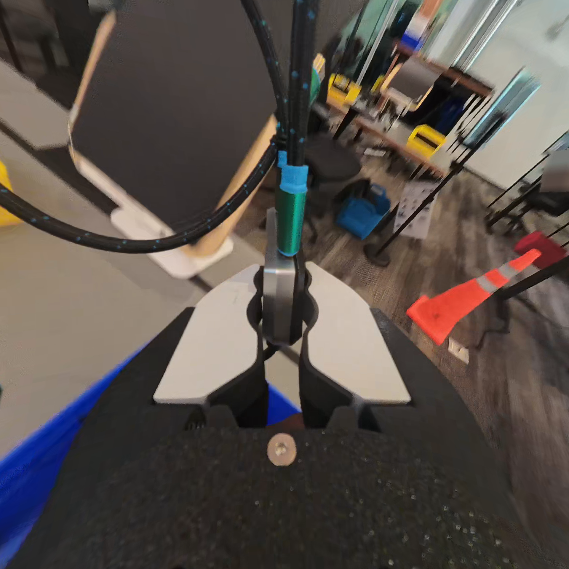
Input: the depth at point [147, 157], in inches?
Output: 14
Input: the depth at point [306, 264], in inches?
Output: 5
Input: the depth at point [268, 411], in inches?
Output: 13
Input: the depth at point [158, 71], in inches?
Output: 14
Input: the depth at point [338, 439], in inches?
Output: 2
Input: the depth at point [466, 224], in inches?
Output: 126
